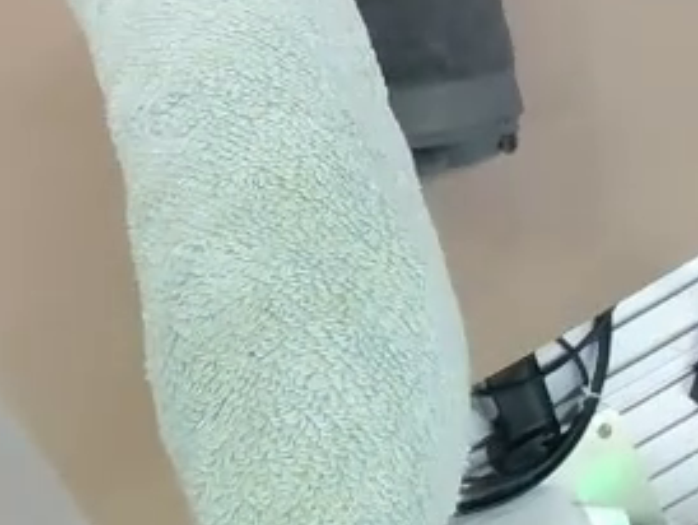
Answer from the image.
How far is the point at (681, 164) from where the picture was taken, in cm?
48.1 cm.

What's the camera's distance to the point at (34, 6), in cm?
45.6 cm.

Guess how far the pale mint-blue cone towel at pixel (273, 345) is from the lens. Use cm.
12.9 cm.

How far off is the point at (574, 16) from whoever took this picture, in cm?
46.6 cm.

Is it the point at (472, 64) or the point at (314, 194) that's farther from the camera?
The point at (472, 64).

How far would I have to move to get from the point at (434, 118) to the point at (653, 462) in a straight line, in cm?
38.4 cm.

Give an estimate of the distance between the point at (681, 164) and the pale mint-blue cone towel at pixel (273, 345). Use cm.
40.6 cm.

